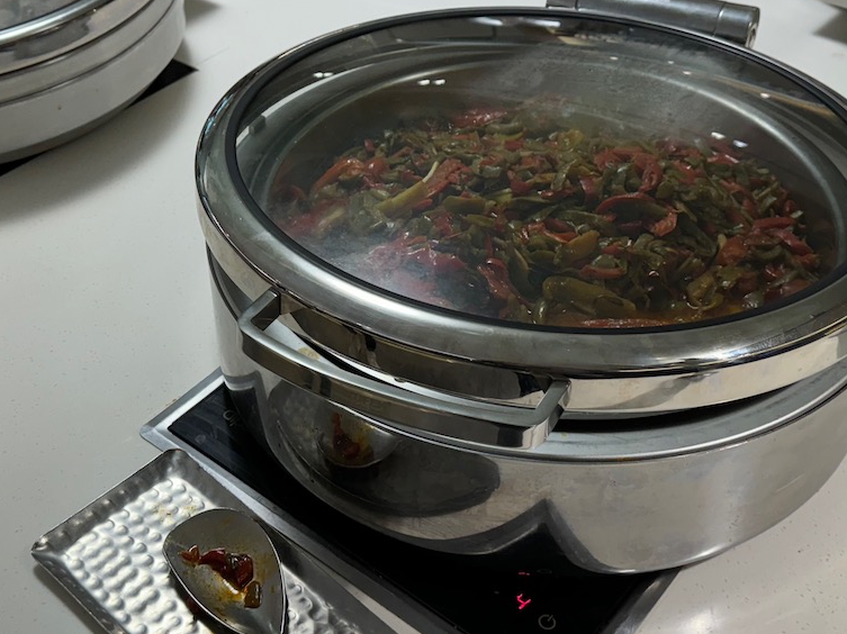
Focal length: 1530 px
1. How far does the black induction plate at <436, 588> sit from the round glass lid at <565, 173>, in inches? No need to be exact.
10 in
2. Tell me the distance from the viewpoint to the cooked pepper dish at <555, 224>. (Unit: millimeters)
857 mm
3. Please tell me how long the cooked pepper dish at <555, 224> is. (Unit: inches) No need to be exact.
12 in
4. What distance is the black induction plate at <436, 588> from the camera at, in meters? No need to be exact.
0.82 m
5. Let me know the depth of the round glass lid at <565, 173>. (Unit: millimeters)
896 mm
